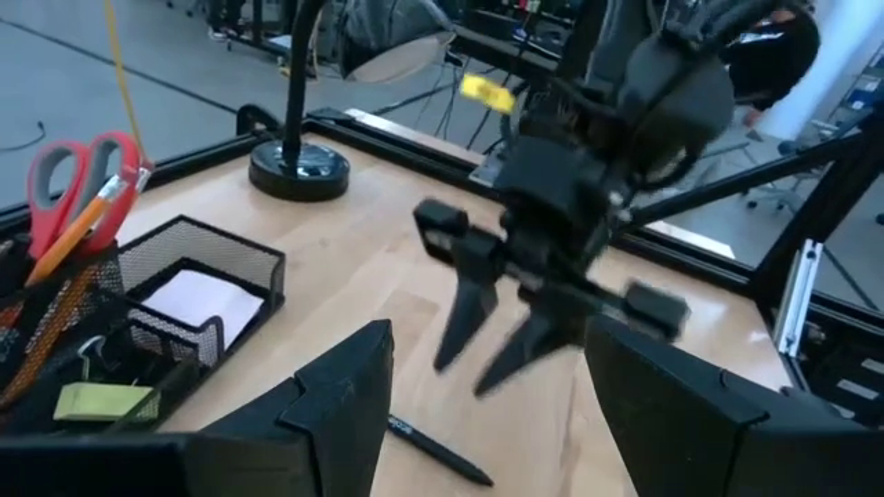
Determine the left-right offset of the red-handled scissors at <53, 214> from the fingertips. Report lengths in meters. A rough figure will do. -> Left by 0.24 m
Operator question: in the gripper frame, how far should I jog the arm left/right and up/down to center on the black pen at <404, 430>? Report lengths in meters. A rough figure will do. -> Left by 0.04 m, then down by 0.17 m
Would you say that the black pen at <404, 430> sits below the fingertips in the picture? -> Yes
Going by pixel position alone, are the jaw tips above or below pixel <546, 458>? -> Above
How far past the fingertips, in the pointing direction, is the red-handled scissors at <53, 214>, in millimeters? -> 151 mm
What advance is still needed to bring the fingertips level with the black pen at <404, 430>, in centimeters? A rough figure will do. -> 16 cm
